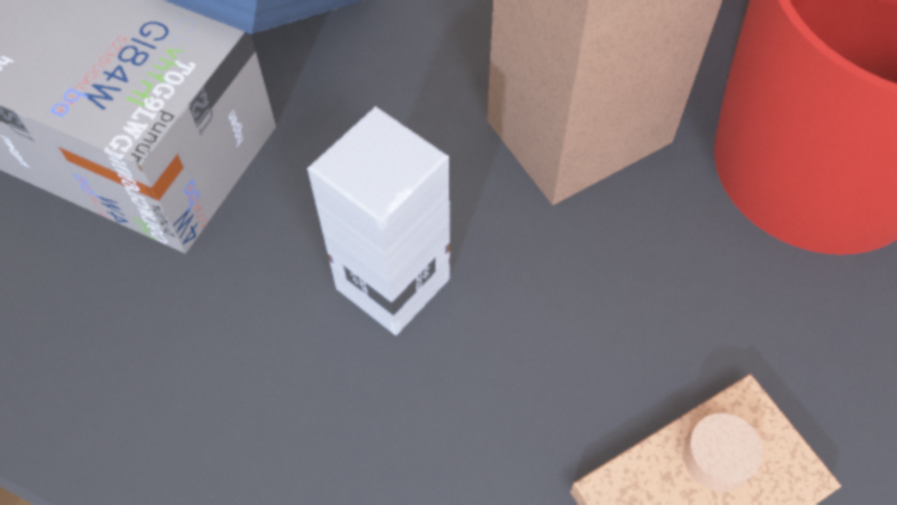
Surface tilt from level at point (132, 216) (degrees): 90°
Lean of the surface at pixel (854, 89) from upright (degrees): 1°
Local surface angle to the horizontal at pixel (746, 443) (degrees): 0°
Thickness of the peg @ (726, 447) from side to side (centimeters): 2 centimetres
